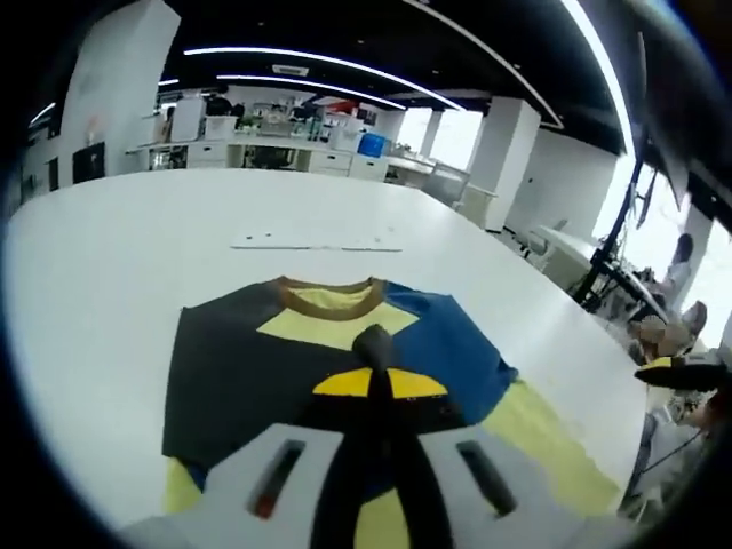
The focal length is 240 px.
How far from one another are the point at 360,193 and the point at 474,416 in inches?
27.58

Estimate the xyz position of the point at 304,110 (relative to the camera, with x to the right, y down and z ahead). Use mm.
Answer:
(-1806, -3970, 4893)

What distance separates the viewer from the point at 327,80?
5.063 meters

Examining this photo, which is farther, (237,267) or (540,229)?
(540,229)

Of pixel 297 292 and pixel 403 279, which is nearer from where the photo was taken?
pixel 297 292

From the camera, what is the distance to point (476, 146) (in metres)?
4.771

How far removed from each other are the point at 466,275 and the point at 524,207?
5079mm

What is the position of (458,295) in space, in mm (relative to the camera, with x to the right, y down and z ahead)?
(128, 42, 363)

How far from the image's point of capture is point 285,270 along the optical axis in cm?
30.7

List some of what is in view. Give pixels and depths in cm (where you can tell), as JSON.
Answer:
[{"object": "garment", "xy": [240, 366], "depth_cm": 16.6}, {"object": "white counter", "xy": [114, 252]}]

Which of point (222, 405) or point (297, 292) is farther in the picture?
point (297, 292)

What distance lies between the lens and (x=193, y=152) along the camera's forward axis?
144.8 centimetres

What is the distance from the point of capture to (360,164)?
2250 mm

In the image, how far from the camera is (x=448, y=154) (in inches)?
216.32

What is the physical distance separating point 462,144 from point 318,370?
6.242m

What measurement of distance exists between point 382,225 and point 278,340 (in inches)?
15.41

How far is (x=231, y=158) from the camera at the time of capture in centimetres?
182.7

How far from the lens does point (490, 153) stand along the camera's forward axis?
371.6 centimetres
